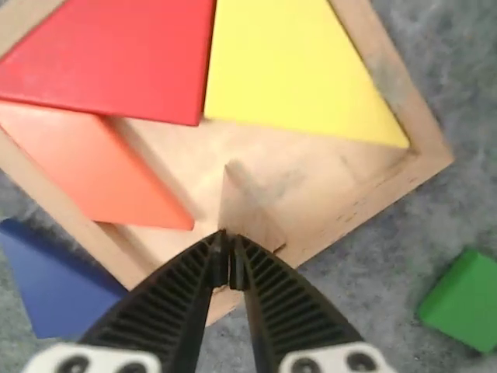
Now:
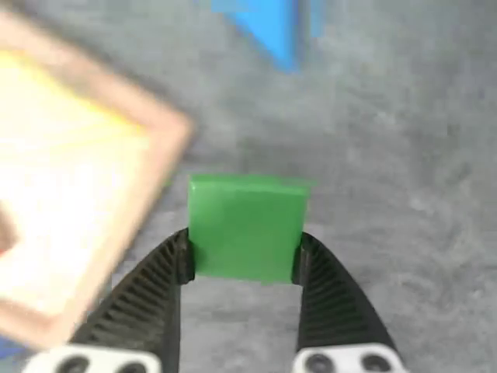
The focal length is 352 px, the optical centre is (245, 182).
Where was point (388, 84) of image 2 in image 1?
out of view
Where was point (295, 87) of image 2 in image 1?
out of view
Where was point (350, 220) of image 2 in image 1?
out of view
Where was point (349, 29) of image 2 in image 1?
out of view
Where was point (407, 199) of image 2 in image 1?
out of view
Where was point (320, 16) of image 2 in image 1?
out of view
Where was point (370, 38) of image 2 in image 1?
out of view
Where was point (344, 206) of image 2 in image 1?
out of view
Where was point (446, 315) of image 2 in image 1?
out of view
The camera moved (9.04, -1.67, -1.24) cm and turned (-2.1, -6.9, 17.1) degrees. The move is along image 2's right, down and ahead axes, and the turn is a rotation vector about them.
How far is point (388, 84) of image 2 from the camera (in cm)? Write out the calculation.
Match in image 1: out of view, so can't triangulate
Depth by eye ≈ 12.9 cm
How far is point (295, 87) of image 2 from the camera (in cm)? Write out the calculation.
Match in image 1: out of view, so can't triangulate
Depth by eye ≈ 12.9 cm
